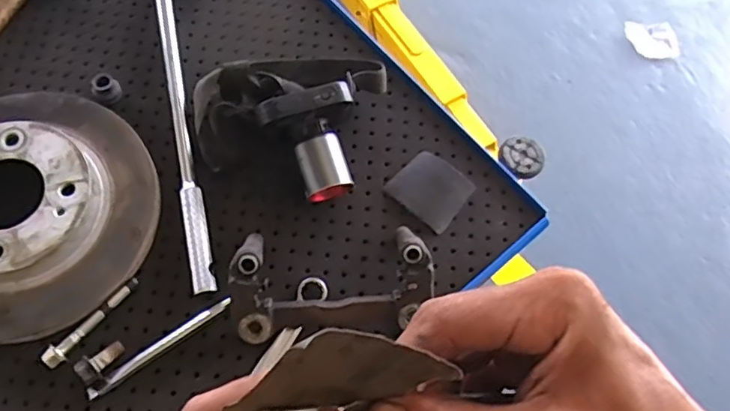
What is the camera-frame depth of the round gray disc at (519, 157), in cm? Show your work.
Edge pixels: (498, 157), (545, 157)
Actual span across the line of sight ~ 11.8 cm
Span in the image = 545 - 498 = 47 px
Focal length ~ 590 px
Distance from the camera = focal length * actual span / span in the image = 590 * 11.8 / 47 = 148.1 cm
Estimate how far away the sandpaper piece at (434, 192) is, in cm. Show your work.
Edge pixels: (402, 167), (458, 212)
Actual span across the line of sight ~ 6.7 cm
Span in the image = sqrt((458 - 402)**2 + (212 - 167)**2) = 72 px
Distance from the camera = focal length * actual span / span in the image = 590 * 6.7 / 72 = 54.9 cm
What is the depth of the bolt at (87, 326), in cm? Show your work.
Edge pixels: (135, 277), (46, 366)
Actual span across the line of sight ~ 10.3 cm
Span in the image = sqrt((135 - 46)**2 + (366 - 277)**2) = 126 px
Distance from the camera = focal length * actual span / span in the image = 590 * 10.3 / 126 = 48.2 cm
